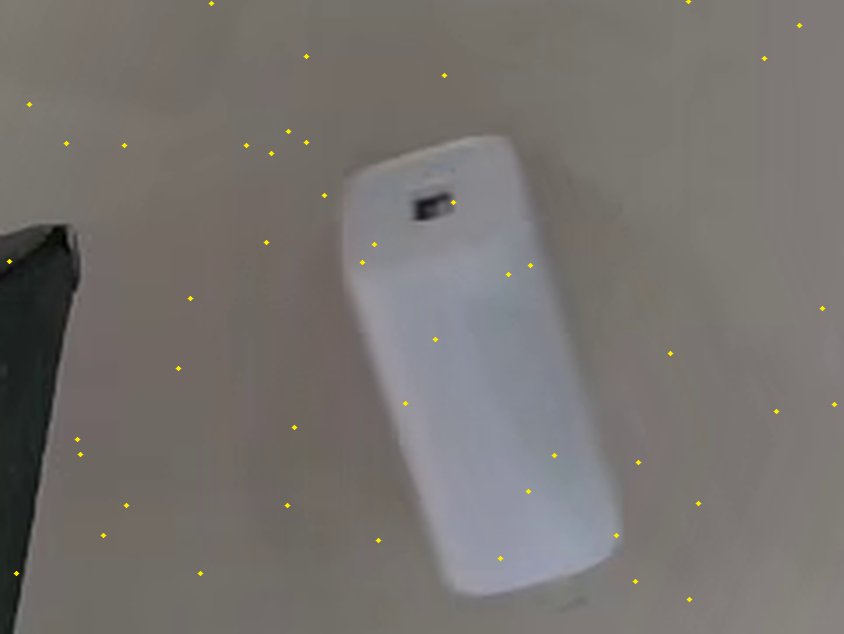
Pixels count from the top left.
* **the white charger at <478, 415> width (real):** 2.4 centimetres
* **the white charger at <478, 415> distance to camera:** 16.9 centimetres
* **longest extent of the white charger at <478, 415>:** 5.8 centimetres
